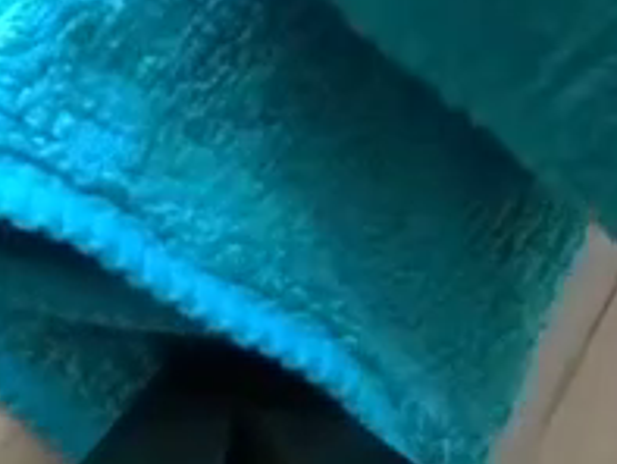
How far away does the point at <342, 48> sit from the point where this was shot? 101 mm
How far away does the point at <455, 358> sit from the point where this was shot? 111 mm
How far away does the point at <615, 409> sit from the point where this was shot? 157 mm
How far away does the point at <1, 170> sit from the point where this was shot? 88 mm
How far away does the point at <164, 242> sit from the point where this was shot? 91 mm
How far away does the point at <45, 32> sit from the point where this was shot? 92 mm
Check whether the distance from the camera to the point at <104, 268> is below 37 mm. no
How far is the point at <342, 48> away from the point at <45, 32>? 29 mm
